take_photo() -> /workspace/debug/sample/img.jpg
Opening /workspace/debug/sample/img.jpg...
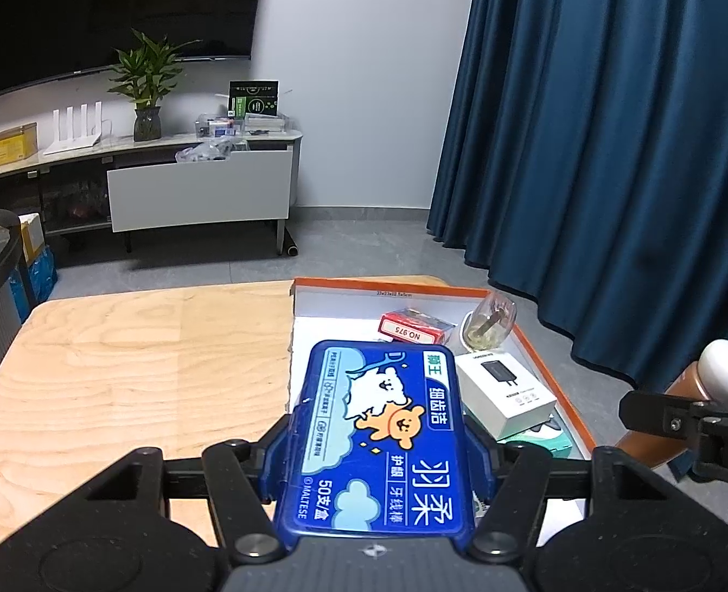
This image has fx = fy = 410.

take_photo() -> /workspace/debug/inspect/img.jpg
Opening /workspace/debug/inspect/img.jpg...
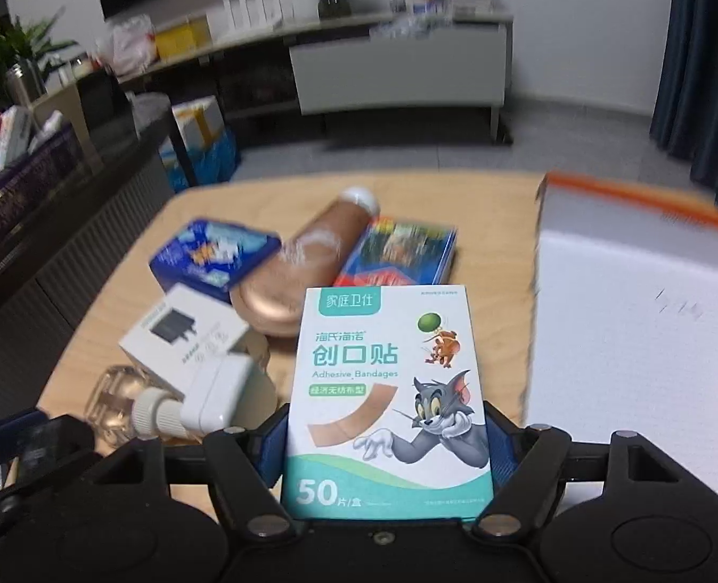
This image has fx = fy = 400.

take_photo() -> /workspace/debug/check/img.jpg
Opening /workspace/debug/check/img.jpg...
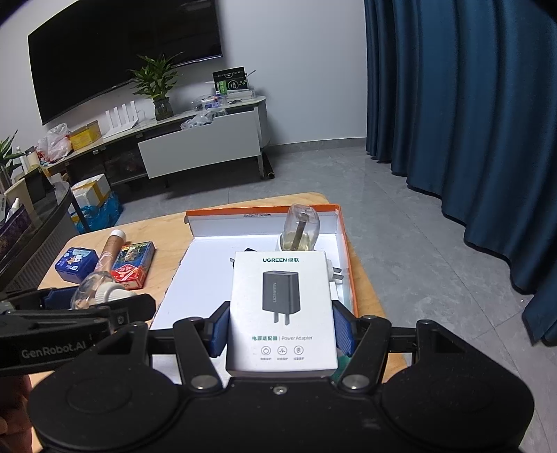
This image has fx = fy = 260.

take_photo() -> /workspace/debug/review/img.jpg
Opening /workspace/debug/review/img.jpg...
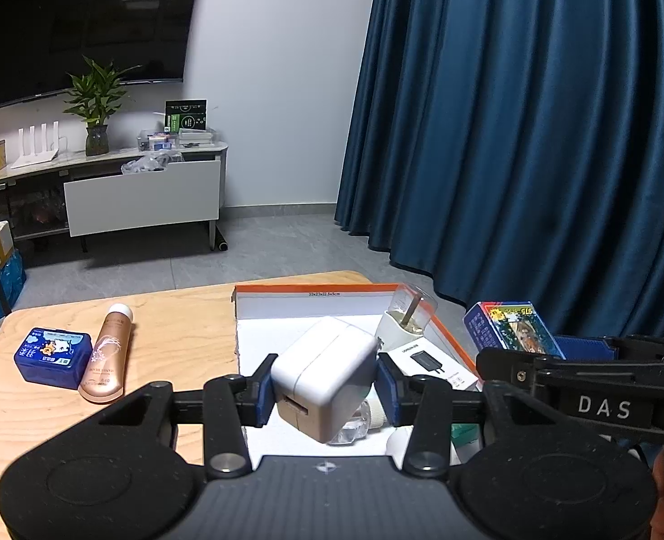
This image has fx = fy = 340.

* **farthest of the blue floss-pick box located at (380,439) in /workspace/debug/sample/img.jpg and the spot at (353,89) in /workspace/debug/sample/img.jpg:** spot at (353,89) in /workspace/debug/sample/img.jpg
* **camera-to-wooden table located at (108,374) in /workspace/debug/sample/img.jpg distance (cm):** 33
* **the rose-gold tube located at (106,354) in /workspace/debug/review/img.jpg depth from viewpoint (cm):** 28
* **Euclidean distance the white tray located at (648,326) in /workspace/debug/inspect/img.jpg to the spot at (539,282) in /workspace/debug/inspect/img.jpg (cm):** 8
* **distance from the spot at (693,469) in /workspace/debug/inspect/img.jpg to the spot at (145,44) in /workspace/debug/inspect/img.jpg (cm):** 172
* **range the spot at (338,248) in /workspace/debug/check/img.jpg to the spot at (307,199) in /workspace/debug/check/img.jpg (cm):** 15
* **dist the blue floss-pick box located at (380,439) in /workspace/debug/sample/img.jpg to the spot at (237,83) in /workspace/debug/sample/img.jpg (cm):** 161
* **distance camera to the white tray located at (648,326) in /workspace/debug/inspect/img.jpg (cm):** 19
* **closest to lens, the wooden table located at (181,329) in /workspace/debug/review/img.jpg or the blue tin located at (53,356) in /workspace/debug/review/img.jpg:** blue tin
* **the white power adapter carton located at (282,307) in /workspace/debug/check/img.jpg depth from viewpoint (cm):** 13
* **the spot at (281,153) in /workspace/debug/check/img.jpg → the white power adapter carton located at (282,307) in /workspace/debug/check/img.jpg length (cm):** 175
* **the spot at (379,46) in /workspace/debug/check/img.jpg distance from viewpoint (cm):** 107
